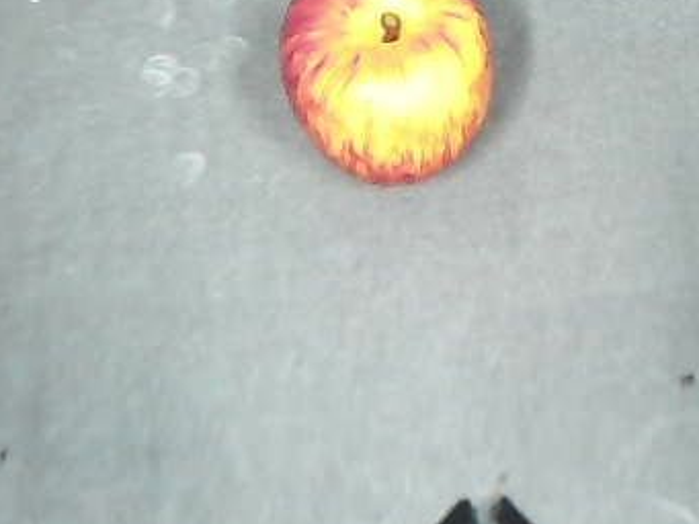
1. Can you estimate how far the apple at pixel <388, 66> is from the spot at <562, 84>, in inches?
3.3 in.
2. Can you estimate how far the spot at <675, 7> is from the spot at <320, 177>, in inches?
6.1 in.
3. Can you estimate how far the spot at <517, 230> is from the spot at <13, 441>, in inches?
8.0 in.
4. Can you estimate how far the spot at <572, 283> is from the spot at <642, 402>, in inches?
2.0 in.
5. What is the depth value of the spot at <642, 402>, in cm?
30.7 cm.
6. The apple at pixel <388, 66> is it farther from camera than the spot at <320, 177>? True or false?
False.
